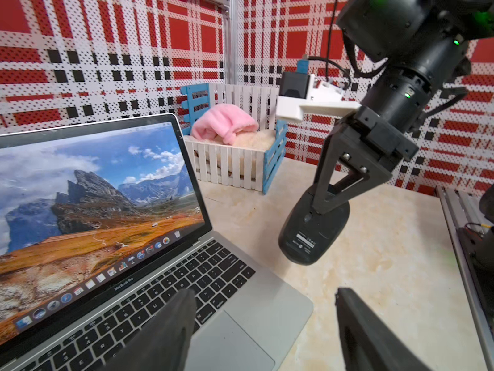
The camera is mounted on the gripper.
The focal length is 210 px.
Operator: What's the along-axis gap between the gripper tips and the logo at (38, 314)?
A. 7.8 centimeters
B. 4.9 centimeters
Robot: A
Operator: The logo at (38, 314): lateral and vertical shift needed to align the TCP?
A. right: 24.2 centimeters, down: 13.1 centimeters
B. left: 24.2 centimeters, up: 13.1 centimeters
C. left: 24.2 centimeters, down: 13.1 centimeters
D. right: 24.2 centimeters, up: 13.1 centimeters
Robot: C
